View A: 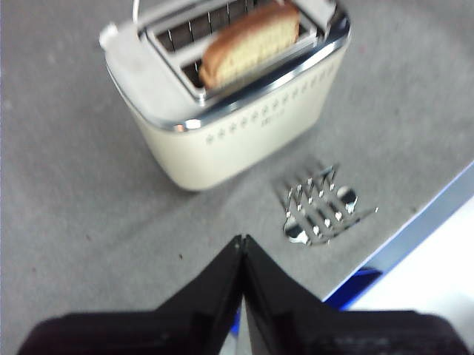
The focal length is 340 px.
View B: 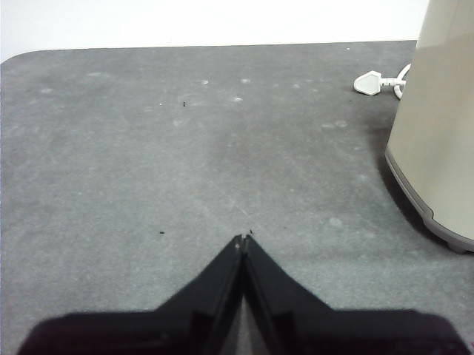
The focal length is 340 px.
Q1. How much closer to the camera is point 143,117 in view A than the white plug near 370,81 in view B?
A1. 7.1 inches.

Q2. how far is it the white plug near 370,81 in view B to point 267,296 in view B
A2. Roughly 18.6 inches.

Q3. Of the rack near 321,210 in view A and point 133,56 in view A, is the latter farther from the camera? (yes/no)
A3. No.

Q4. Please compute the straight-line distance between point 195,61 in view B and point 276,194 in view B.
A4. Roughly 15.5 inches.

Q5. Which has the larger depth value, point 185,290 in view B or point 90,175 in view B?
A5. Point 90,175 in view B.

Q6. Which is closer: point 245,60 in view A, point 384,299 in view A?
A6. Point 245,60 in view A.

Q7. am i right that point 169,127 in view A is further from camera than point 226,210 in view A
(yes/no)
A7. No.

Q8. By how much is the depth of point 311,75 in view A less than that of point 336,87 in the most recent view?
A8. 6.3 inches.

